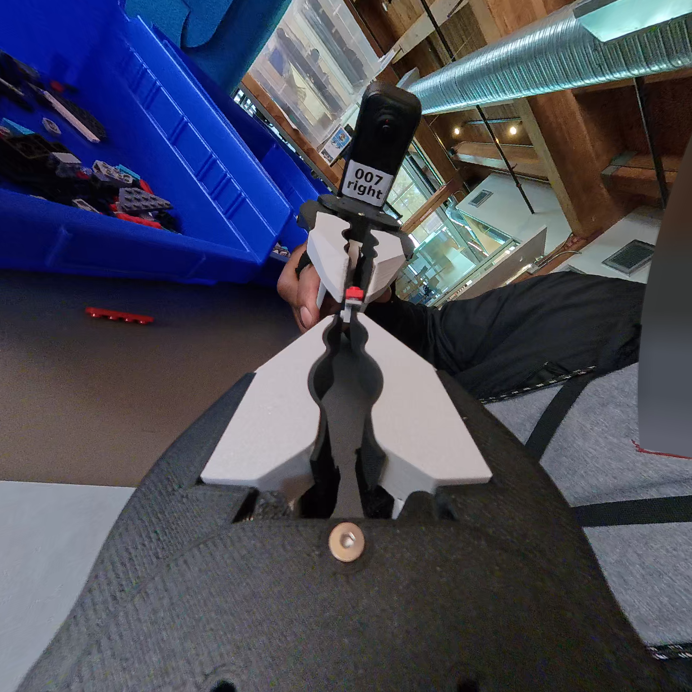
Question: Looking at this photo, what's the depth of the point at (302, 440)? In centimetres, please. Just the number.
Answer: 7.3

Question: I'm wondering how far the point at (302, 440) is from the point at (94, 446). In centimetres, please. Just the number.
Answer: 11.7

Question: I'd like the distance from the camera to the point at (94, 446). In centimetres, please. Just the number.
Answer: 12.9

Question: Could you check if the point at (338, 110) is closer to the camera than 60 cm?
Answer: No

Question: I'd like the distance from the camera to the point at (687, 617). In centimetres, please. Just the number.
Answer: 17.2

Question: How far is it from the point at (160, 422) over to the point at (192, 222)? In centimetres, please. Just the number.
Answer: 19.6

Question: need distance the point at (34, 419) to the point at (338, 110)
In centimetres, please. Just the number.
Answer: 165.0

